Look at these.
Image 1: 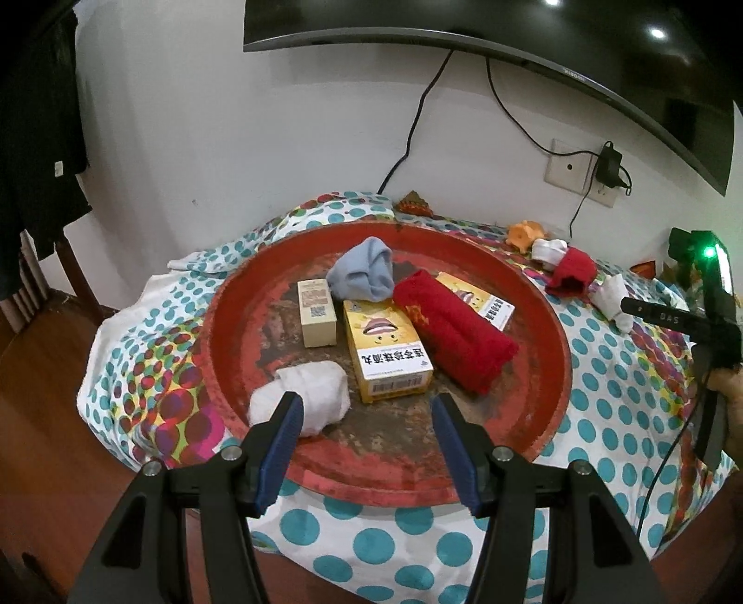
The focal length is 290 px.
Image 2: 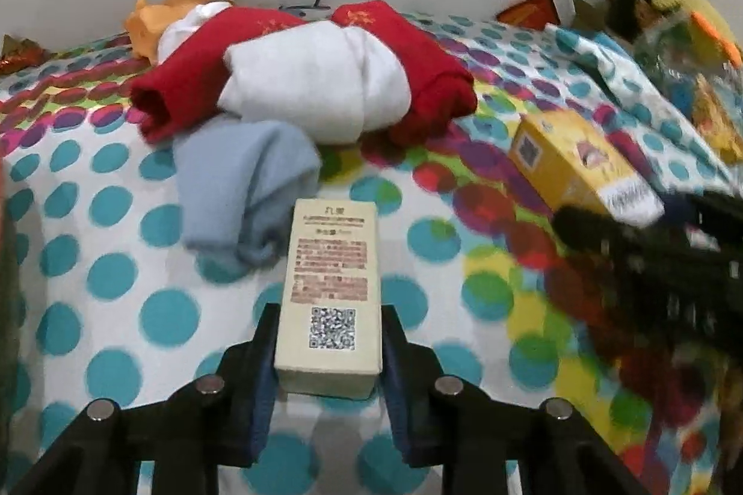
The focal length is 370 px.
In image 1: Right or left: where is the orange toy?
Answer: right
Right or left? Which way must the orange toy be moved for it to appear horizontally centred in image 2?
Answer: right
